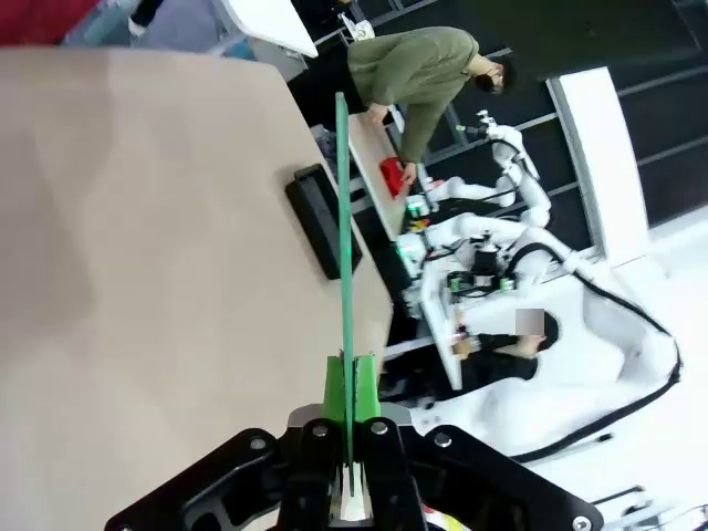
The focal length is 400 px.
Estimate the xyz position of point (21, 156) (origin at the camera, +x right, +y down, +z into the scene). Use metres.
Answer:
(-0.226, -0.078, 0.197)

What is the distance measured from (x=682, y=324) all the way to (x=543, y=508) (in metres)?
4.147

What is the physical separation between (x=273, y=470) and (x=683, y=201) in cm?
579.8

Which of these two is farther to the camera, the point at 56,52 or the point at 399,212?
the point at 399,212

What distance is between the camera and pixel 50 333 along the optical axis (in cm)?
19.3

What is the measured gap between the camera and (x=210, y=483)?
0.273 feet

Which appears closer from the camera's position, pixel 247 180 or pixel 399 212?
pixel 247 180

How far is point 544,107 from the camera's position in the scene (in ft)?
12.921

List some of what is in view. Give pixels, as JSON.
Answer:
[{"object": "PCB", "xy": [344, 254]}]

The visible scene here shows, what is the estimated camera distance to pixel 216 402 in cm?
31.4

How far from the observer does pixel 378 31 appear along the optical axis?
380.4 cm

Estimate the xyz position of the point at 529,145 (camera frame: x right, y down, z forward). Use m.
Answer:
(2.029, -1.455, 4.173)

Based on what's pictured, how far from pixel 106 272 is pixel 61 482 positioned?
0.151 meters

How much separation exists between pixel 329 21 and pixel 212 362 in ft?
13.861

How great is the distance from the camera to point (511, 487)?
79 mm

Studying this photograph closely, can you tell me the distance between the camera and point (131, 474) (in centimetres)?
20.9

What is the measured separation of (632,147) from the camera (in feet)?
12.407
